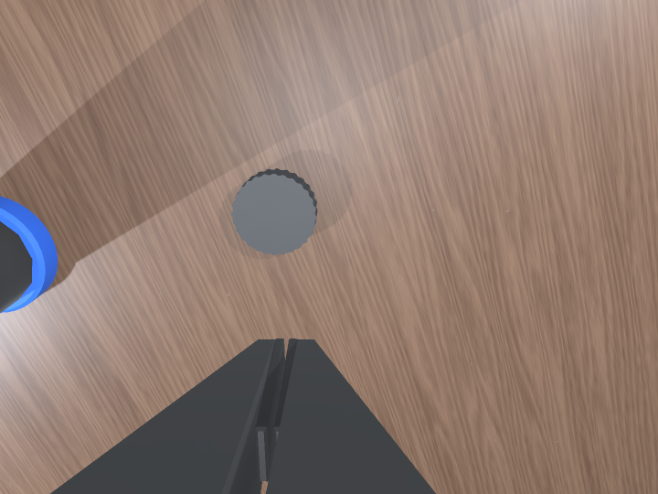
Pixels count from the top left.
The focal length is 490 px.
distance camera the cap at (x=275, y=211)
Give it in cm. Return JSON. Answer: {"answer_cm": 34.1}
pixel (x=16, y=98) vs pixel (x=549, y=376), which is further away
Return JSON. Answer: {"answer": "pixel (x=549, y=376)"}
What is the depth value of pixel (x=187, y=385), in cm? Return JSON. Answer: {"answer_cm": 41.7}
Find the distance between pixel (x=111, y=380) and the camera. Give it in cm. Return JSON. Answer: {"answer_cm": 41.7}
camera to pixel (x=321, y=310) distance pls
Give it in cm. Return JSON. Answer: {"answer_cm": 38.8}
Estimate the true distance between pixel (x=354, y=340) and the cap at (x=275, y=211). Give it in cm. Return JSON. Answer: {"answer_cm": 12.9}
